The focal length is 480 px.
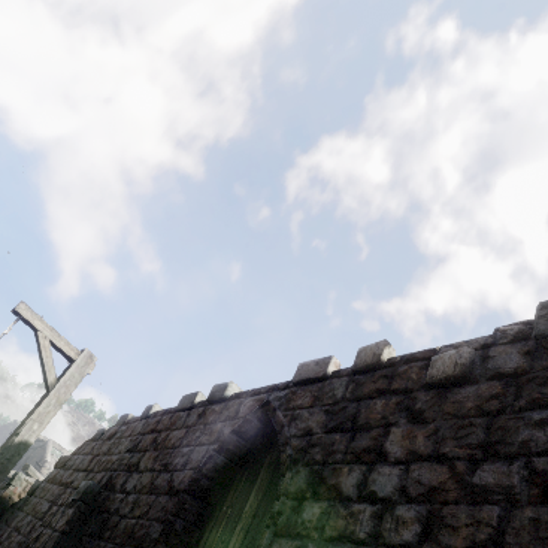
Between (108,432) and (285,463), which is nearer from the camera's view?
(285,463)

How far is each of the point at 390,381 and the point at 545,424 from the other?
1.71 meters

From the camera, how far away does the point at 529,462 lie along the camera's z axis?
3.61 meters

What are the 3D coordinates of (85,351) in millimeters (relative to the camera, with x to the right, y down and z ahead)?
(-3104, 1296, 7447)

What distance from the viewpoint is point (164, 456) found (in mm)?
7438

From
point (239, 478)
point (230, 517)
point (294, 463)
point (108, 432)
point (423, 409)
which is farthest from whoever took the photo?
point (108, 432)

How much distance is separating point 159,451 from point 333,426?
3.80m

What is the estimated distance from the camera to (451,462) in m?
4.03

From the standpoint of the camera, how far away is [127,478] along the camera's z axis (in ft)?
25.3

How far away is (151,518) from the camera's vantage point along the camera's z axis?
6.31m

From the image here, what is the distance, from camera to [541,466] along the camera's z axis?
3526 millimetres

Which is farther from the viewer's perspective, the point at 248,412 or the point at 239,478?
the point at 248,412

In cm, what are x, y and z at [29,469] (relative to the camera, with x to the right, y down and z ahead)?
(-1134, 907, 1983)

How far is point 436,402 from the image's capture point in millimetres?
4665

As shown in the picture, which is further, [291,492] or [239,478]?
[239,478]

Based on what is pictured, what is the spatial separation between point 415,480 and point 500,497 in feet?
2.43

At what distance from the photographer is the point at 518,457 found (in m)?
3.69

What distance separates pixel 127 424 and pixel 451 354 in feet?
24.1

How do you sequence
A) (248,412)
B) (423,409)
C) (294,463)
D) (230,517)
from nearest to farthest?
1. (423,409)
2. (294,463)
3. (230,517)
4. (248,412)

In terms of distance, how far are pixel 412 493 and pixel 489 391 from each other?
3.73 ft

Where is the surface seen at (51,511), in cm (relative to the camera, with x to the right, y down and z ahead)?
(-429, 460, 820)

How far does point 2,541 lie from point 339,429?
9.23 meters

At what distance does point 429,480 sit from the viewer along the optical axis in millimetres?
4014
